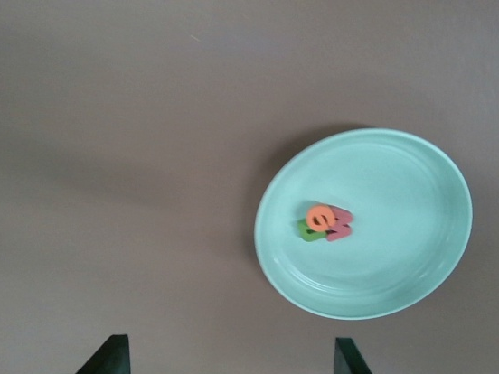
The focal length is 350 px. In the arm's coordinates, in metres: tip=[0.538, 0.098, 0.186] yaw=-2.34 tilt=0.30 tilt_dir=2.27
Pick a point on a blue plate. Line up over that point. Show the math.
Blue plate: at (403, 190)
Going straight down, the gripper lands at: (250, 199)
Offset right in the image ≈ 0.142 m
Offset up in the image ≈ 0.013 m
Image right, in the arm's axes = (cos(yaw), sin(yaw)) = (cos(-2.34), sin(-2.34)) = (-0.696, -0.718)
Image up, in the arm's axes = (-sin(yaw), cos(yaw)) = (0.718, -0.696)
Move = offset right × image right + offset up × image up = 0.142 × (-0.696, -0.718) + 0.013 × (0.718, -0.696) = (-0.089, -0.111) m
Goal = tip + move = (0.538, 0.098) + (-0.089, -0.111) = (0.449, -0.013) m
Distance to move = √((-0.089)² + (-0.111)²) = 0.142 m
Already lined up (within 0.02 m)? 0.142 ≥ 0.02, so no
